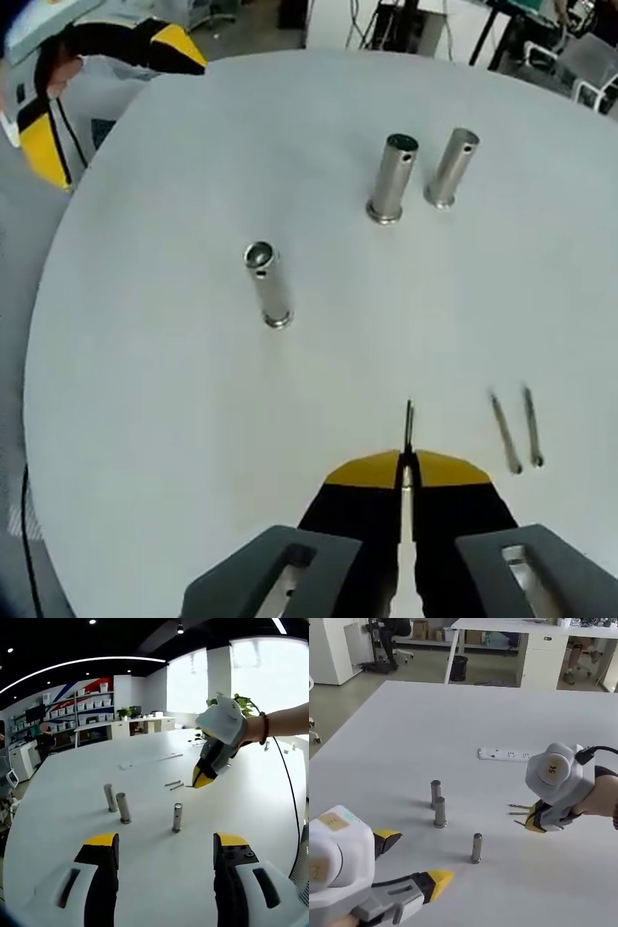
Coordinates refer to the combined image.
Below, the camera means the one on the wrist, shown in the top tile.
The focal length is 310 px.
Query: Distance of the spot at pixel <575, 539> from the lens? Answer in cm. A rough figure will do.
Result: 11 centimeters.
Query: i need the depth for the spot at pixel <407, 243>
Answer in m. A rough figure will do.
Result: 0.21 meters.
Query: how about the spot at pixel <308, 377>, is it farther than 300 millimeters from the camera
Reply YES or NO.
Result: NO.
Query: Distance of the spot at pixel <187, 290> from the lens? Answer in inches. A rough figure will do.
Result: 8 inches.
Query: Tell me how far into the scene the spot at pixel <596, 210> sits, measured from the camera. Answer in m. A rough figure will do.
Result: 0.23 meters.
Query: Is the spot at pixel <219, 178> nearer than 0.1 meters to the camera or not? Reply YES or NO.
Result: NO.
